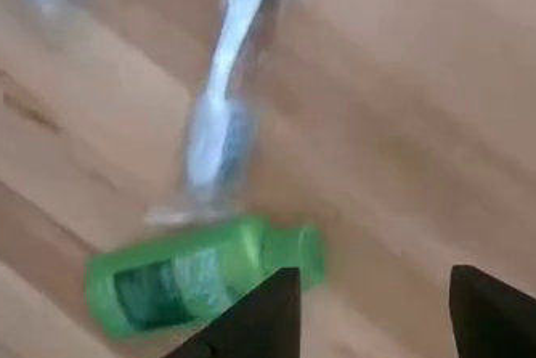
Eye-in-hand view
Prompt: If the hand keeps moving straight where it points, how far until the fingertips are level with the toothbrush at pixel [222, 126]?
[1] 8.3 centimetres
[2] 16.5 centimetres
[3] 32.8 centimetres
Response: [1] 8.3 centimetres

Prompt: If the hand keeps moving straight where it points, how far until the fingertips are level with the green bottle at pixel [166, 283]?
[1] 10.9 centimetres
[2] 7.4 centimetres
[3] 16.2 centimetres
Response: [2] 7.4 centimetres

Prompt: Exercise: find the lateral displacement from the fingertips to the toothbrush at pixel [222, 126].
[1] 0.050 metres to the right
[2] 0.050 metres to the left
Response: [2] 0.050 metres to the left

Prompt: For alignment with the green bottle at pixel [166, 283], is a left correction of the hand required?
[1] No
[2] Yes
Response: [2] Yes

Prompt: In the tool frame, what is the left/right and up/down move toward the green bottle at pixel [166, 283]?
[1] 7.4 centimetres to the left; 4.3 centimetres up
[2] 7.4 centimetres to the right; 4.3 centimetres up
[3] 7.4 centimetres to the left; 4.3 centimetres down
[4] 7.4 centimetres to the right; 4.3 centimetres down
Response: [3] 7.4 centimetres to the left; 4.3 centimetres down

